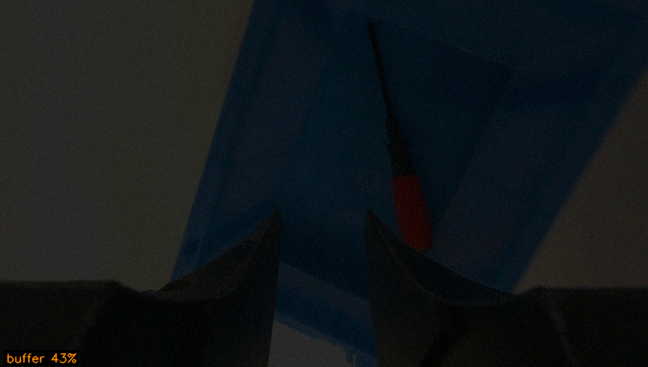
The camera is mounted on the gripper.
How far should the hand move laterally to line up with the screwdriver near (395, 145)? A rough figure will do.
Right: 5 centimeters
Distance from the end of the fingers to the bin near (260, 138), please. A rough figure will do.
~7 centimeters
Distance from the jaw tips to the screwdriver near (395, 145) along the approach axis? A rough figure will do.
~9 centimeters
